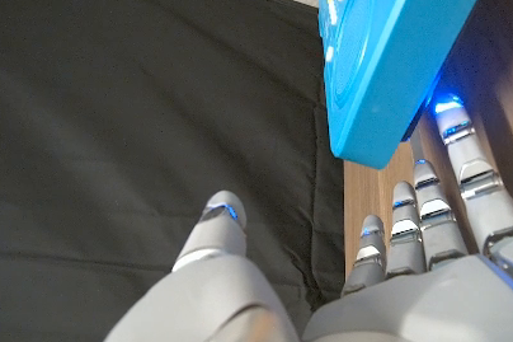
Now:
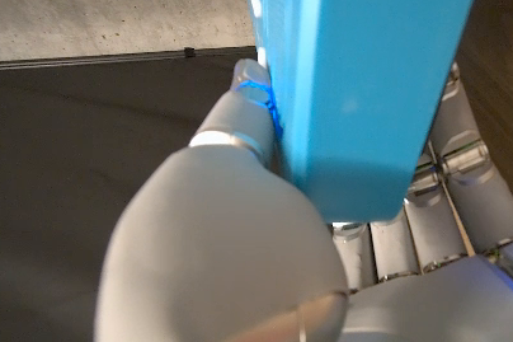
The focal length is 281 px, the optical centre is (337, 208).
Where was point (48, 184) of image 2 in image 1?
[95, 59]
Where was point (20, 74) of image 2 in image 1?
out of view
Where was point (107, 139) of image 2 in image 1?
[155, 39]
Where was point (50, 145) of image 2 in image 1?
[105, 26]
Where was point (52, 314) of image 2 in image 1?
[69, 166]
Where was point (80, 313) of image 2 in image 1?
[92, 174]
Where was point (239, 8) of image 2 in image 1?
out of view
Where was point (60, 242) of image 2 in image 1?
[91, 110]
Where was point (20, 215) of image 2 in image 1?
[65, 75]
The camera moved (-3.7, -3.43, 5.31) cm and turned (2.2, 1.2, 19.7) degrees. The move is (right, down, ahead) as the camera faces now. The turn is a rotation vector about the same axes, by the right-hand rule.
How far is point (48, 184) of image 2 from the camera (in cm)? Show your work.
Match in image 1: (95, 59)
Lens distortion: small, but non-square pixels can throw off triangulation
Depth by eye ≈ 53.3 cm
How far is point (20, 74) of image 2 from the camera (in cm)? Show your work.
Match in image 1: out of view, so can't triangulate
Depth by eye ≈ 66.2 cm
